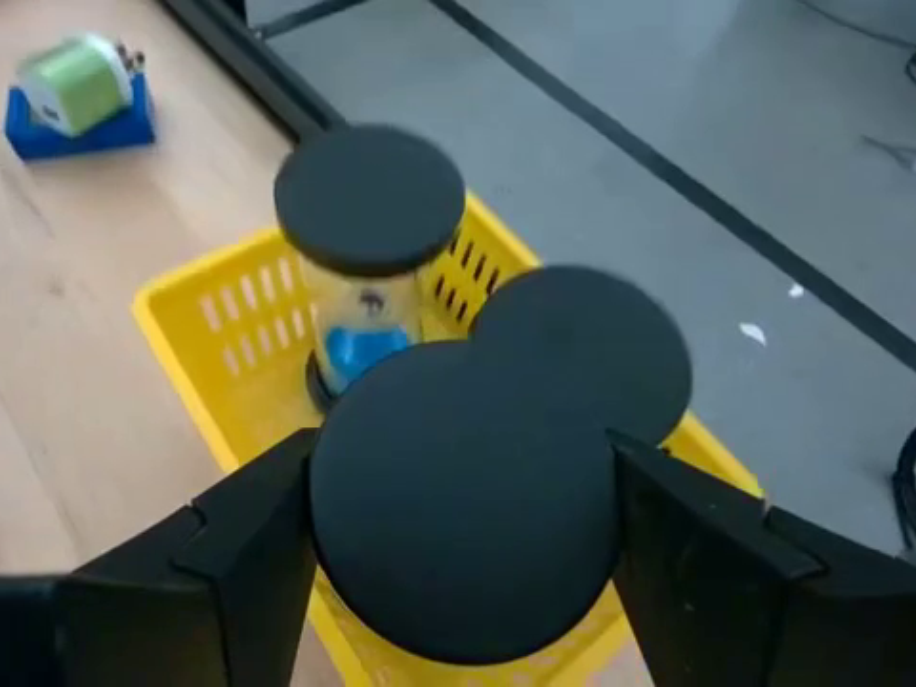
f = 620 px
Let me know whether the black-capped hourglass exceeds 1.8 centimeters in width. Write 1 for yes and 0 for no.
1

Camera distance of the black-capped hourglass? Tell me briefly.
The estimated depth of the black-capped hourglass from the camera is 8.8 centimeters.

